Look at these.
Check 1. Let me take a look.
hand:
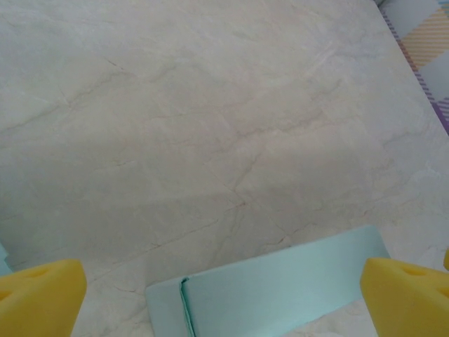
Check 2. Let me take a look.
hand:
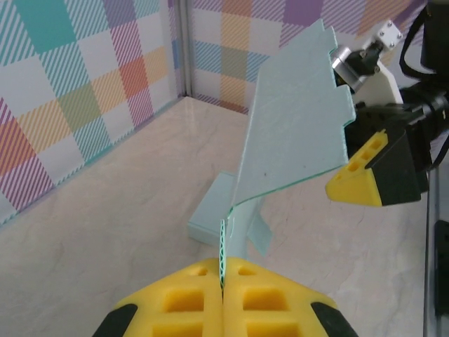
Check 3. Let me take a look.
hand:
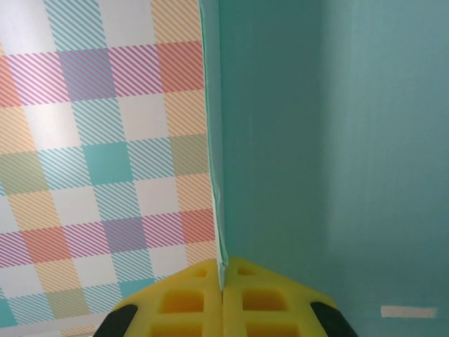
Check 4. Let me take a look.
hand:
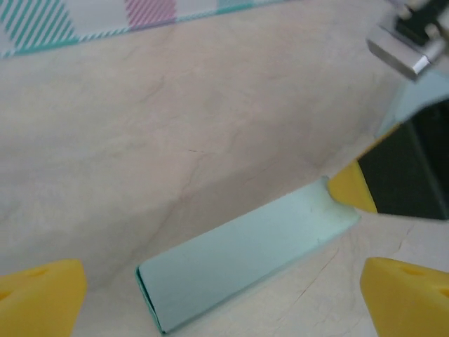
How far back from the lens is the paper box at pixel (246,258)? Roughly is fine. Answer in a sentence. Its depth is about 17 cm.
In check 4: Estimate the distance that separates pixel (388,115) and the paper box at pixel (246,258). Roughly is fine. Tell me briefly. Looks like 37 cm.
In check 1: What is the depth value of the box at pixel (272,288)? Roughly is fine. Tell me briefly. Around 15 cm.
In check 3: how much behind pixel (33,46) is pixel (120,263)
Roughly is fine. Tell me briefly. 18 cm farther.
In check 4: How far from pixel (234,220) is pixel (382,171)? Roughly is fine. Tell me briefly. Just about 9 cm.
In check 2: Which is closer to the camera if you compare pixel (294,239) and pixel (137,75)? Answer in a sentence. Pixel (294,239) is nearer the lens.
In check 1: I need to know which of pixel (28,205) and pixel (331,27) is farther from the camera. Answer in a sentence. That would be pixel (331,27).
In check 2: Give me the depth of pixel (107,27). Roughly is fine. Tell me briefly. 61 cm from the camera.
